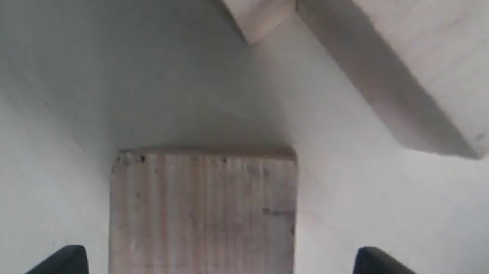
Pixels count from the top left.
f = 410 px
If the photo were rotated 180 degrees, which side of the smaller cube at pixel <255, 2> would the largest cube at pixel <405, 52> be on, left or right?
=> left
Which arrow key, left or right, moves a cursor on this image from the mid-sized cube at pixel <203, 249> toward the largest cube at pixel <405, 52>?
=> right
